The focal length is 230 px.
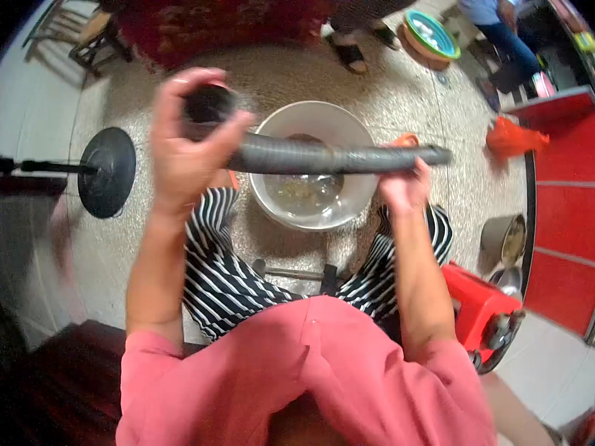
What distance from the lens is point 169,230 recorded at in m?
0.192

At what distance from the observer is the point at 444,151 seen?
0.351 metres

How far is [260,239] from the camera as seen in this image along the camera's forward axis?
82.7 cm

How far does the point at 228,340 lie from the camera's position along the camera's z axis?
25.5cm

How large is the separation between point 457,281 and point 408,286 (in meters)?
0.416

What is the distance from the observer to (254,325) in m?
0.288

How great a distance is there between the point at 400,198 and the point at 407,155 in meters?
0.075

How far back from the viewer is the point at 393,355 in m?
0.222

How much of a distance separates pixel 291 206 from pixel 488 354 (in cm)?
77.2

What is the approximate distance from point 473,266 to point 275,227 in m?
1.016

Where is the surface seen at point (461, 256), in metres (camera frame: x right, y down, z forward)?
(0.806, 0.155, 0.905)

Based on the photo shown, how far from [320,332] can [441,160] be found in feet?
1.162

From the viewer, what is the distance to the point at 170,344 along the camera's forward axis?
21.5 centimetres

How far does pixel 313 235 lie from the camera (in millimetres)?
841

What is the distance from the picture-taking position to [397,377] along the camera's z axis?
0.594 feet

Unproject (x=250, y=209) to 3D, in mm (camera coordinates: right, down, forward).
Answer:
(-172, -50, 819)

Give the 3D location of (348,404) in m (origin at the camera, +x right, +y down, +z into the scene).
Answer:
(0.045, 0.166, 0.156)

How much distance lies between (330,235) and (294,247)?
142mm
